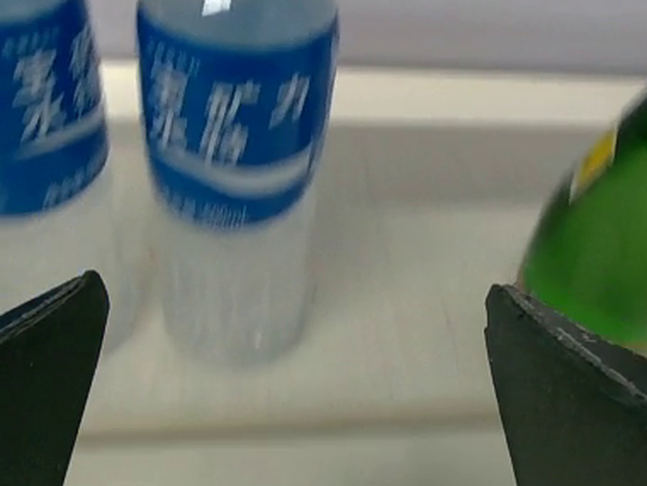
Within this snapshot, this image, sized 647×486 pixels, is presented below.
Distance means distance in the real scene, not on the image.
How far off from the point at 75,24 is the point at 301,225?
0.105 metres

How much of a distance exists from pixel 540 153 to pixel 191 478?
28.2 centimetres

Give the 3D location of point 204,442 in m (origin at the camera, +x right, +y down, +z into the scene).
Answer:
(-0.060, 0.101, 0.339)

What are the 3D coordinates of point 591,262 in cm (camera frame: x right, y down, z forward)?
(10.1, 0.7, 25.0)

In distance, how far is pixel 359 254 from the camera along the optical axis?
1.145 ft

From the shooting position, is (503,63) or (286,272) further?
(503,63)

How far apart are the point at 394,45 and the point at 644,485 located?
53.5cm

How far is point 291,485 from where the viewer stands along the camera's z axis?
0.329m

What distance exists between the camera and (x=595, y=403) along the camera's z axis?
0.296 ft

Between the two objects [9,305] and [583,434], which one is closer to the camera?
[583,434]

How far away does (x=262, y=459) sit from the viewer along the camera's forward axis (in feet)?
1.102

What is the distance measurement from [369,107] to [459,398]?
30.7 centimetres

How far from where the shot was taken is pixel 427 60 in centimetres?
58.8

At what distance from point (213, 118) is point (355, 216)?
185mm

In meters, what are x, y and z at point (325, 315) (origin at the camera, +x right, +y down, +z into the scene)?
(0.001, 0.034, 0.321)

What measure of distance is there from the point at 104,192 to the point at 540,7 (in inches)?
17.71

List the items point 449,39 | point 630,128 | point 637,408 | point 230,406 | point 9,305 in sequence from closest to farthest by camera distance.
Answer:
point 637,408, point 630,128, point 9,305, point 230,406, point 449,39

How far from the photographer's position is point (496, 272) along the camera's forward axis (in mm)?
349

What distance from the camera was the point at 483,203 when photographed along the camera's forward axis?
384mm

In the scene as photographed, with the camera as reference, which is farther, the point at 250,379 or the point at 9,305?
the point at 250,379

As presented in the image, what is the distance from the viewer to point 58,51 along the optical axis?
0.187m

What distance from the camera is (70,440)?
5.21 inches

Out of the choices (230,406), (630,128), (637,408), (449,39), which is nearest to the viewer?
(637,408)
